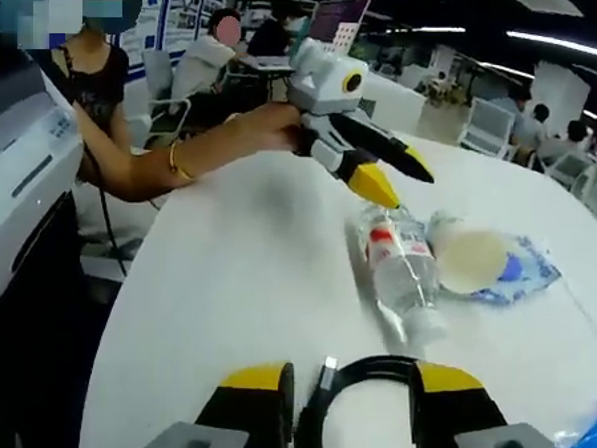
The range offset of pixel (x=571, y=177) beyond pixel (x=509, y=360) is one hundred forty-two centimetres.
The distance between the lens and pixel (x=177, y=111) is one hundred sixty-eight centimetres.
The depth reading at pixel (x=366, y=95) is one hundred ninety-four centimetres.
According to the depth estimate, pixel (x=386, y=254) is twenty-four centimetres from the camera.
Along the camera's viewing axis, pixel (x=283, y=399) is eight centimetres out.
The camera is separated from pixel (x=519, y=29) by two hundred fifty-eight centimetres.
